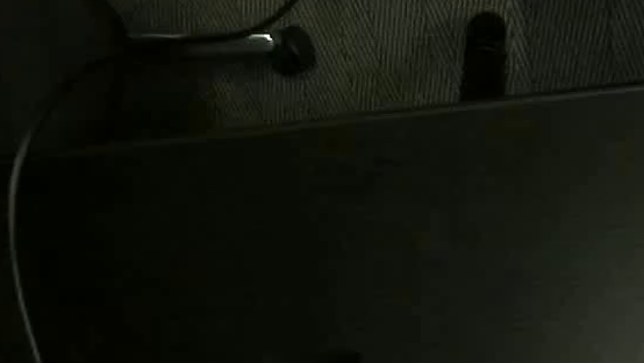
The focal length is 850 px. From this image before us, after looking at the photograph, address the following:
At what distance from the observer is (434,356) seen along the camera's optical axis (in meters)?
0.600

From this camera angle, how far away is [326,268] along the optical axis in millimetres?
609

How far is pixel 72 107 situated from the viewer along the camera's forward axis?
0.942 meters

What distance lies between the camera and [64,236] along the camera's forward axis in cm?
68.2

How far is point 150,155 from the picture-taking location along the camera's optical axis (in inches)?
24.84

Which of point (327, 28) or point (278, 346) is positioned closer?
point (278, 346)

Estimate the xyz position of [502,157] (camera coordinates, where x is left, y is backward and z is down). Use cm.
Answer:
(-11.5, -53.7, -1.5)

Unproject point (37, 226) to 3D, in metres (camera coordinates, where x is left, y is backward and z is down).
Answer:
(0.215, -0.687, 0.036)

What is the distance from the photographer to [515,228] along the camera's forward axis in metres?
0.548

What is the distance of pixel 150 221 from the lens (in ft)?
2.133

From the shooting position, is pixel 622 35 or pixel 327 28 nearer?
pixel 622 35

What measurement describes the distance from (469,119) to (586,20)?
2.531ft

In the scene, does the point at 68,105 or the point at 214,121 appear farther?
the point at 214,121

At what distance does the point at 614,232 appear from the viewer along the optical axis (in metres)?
0.525

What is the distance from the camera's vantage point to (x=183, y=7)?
145.5 centimetres

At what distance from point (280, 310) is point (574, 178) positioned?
240mm

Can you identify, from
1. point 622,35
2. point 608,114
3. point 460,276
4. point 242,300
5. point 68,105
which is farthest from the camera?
point 622,35

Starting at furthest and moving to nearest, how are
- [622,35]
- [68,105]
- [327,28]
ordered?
[327,28] > [622,35] > [68,105]

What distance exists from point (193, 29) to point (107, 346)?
84.8 centimetres

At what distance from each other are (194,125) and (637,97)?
1.079 metres

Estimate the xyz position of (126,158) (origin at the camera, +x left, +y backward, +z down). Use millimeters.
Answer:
(138, -639, -15)

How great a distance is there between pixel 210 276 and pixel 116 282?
3.22 inches

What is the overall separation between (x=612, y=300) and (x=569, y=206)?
0.071m
